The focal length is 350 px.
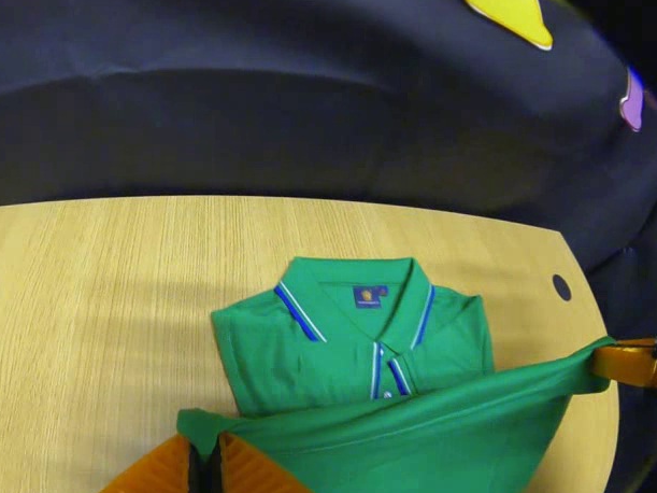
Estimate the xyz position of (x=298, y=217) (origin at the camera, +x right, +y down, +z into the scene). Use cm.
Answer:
(-3.2, -3.6, 37.8)

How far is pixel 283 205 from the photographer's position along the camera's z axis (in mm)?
385

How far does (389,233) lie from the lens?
404 mm

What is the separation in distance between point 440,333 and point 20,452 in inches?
15.53

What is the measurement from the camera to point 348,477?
0.200 m

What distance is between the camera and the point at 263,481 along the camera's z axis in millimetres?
86

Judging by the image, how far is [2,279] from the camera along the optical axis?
223 millimetres

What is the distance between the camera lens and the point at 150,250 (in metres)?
0.302

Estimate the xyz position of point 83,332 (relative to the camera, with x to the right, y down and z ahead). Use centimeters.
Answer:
(-20.1, 7.8, 22.4)

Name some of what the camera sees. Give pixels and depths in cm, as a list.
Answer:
- green shirt [373,393]: 26.3 cm
- worktop [62,355]: 20.4 cm

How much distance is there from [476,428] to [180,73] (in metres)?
0.436

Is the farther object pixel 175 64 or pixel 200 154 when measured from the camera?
pixel 200 154

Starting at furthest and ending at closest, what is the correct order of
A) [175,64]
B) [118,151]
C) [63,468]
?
1. [118,151]
2. [175,64]
3. [63,468]

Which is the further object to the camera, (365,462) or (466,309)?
(466,309)

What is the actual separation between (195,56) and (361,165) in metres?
0.212

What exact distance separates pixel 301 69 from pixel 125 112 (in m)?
0.166

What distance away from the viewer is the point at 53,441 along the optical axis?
0.506 ft

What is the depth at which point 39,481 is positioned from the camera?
12.5 cm
